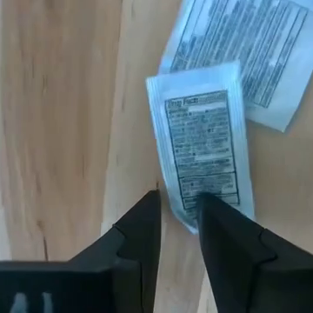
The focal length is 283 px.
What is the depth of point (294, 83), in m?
0.096
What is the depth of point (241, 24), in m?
0.094
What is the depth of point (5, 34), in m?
0.100
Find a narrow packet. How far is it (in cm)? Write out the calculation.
Location: (204, 149)
Edge pixels: (158, 157), (247, 141)
Span in pixels = sqrt((247 - 158)**2 + (157 - 141)**2) = 90 px
Physical span ~ 3.2 cm
Distance = focal length * physical span / span in pixels = 283 * 3.2 / 90 = 10.1 cm
